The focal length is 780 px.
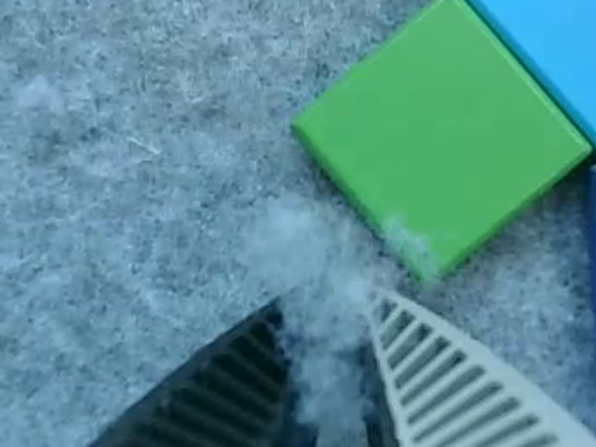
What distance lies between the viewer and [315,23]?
5.20 inches

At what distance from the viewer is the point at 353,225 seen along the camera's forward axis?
0.127m

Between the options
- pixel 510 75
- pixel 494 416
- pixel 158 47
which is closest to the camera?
pixel 494 416

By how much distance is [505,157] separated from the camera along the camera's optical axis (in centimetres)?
11.7

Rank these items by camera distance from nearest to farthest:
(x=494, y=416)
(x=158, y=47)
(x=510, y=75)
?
1. (x=494, y=416)
2. (x=510, y=75)
3. (x=158, y=47)

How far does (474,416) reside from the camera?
0.305 feet

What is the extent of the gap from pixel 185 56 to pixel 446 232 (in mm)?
55

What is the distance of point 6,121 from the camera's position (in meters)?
0.142

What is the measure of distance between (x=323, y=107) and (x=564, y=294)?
1.94 inches

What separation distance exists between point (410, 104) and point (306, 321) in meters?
0.037

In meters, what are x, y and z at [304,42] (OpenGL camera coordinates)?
(0.001, 0.031, -0.132)

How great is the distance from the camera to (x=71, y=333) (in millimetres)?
140

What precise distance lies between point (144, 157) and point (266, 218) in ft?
0.078

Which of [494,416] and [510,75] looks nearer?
[494,416]

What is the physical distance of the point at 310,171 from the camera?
13.2 centimetres

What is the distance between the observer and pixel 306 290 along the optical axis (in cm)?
12.3

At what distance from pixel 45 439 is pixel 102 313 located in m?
0.023

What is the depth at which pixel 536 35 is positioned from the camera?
0.117 meters

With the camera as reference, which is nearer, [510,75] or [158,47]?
[510,75]

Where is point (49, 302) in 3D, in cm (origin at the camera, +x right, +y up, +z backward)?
(-4.2, -1.3, -14.0)

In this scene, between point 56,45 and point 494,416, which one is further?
point 56,45

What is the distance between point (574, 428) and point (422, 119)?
0.052m

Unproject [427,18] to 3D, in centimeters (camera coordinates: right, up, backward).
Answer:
(2.0, 3.2, -11.9)
